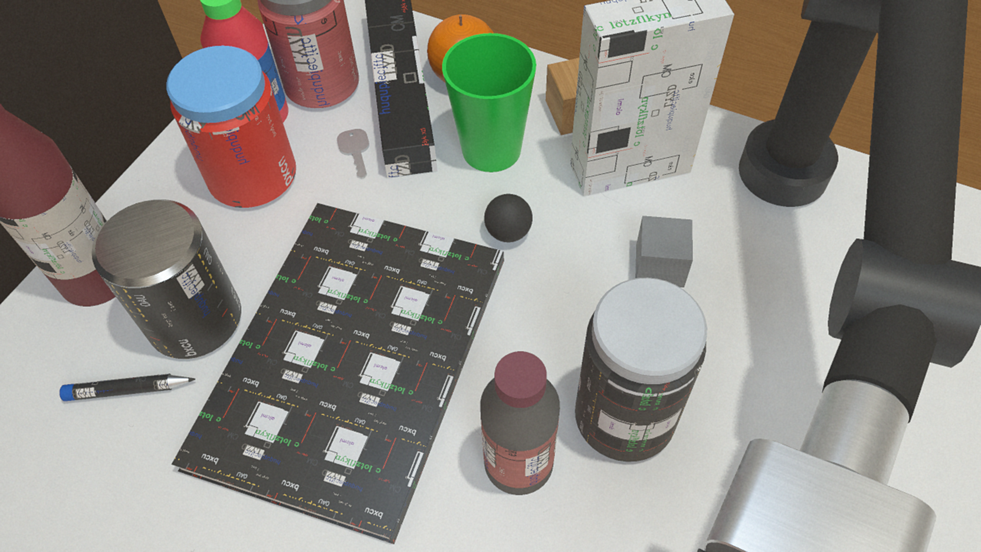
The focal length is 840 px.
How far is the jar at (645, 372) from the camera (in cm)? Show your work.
True size: about 6.8 cm
Opposite edges: (584, 348), (691, 390)
Apparent size = sqrt((691 - 584)^2 + (390 - 348)^2) = 115 px
Depth = focal length * true size / apparent size = 840 * 6.8 / 115 = 49.7 cm
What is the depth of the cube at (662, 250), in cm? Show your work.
True size: about 4.2 cm
Opposite edges: (636, 249), (692, 253)
Apparent size = sqrt((692 - 636)^2 + (253 - 249)^2) = 56 px
Depth = focal length * true size / apparent size = 840 * 4.2 / 56 = 63.0 cm
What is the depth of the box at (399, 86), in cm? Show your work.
True size: about 4.4 cm
Opposite edges: (375, 89), (424, 83)
Apparent size = sqrt((424 - 375)^2 + (89 - 83)^2) = 49 px
Depth = focal length * true size / apparent size = 840 * 4.4 / 49 = 75.4 cm
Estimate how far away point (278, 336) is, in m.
0.637
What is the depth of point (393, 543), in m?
0.563
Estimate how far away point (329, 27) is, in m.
0.714
